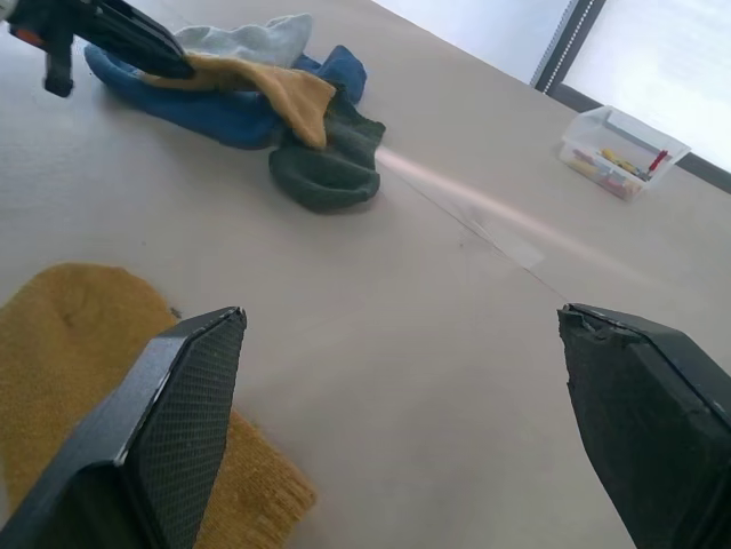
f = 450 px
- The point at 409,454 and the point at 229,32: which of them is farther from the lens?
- the point at 229,32
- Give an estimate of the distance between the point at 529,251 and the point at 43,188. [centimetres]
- approx. 31.5 centimeters
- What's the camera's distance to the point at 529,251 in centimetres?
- approx. 32.9 centimeters
